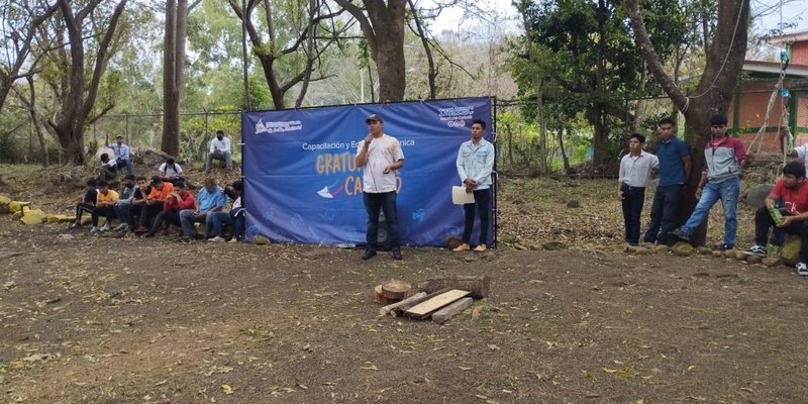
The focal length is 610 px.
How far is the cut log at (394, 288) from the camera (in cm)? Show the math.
Edge pixels: (380, 289), (412, 289)
True size ~ 27.6 cm
Size in pixels = 412 - 380 = 32 px
Depth = focal length * true size / size in pixels = 610 * 27.6 / 32 = 526.1 cm
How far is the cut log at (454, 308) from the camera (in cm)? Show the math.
Edge pixels: (431, 320), (473, 299)
True size ~ 36.8 cm
Size in pixels = sqrt((473 - 431)**2 + (320 - 299)**2) = 47 px
Depth = focal length * true size / size in pixels = 610 * 36.8 / 47 = 477.6 cm
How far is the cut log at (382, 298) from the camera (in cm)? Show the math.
Edge pixels: (375, 286), (393, 303)
True size ~ 22.1 cm
Size in pixels = sqrt((393 - 375)**2 + (303 - 286)**2) = 25 px
Depth = focal length * true size / size in pixels = 610 * 22.1 / 25 = 539.2 cm
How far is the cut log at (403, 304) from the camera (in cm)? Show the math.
Edge pixels: (378, 314), (427, 295)
True size ~ 43.0 cm
Size in pixels = sqrt((427 - 378)**2 + (314 - 295)**2) = 53 px
Depth = focal length * true size / size in pixels = 610 * 43.0 / 53 = 494.9 cm
